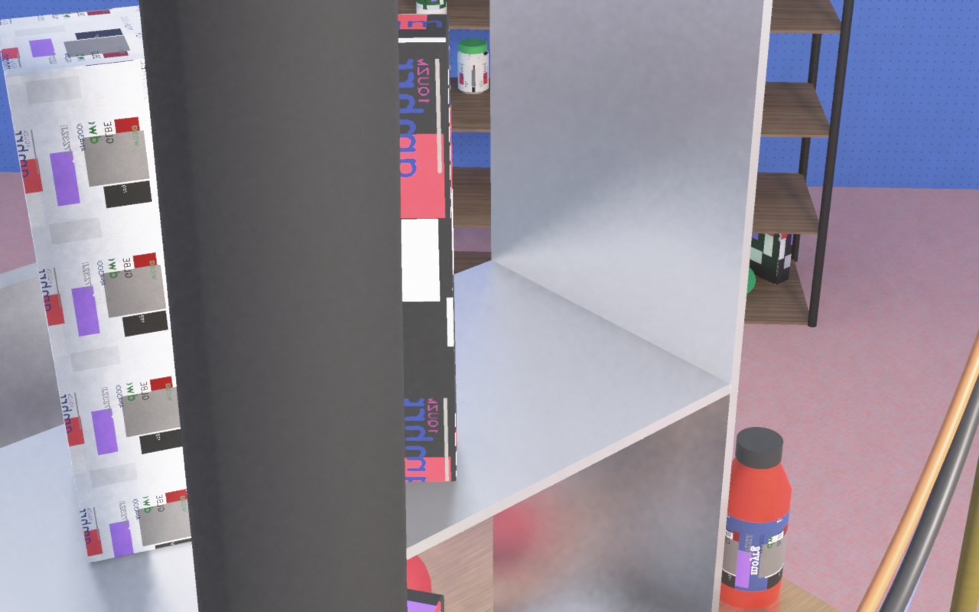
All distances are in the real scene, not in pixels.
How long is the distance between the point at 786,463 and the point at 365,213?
6.862 feet

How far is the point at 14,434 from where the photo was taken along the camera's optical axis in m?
1.016

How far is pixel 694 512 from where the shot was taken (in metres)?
0.752

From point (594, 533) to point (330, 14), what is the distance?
1.742 feet

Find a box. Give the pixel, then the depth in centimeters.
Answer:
(101, 268), 52.6 centimeters

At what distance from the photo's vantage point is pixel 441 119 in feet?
1.803

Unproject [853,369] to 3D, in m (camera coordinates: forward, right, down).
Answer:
(2.643, 0.667, 0.117)

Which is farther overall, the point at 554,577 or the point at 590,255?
the point at 554,577

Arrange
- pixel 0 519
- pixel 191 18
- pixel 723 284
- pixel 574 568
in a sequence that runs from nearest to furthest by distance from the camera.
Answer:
pixel 191 18, pixel 0 519, pixel 723 284, pixel 574 568

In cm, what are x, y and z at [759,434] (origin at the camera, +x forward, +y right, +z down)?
(94.0, 17.5, 8.3)

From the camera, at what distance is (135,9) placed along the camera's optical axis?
1.801 ft

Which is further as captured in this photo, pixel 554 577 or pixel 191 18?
pixel 554 577

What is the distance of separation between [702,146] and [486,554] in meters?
0.449

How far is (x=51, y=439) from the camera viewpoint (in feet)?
2.168

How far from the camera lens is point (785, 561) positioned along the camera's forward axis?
215.3cm

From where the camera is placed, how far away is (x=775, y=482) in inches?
36.68

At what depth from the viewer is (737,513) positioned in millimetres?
938

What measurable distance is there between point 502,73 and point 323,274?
40.7 cm
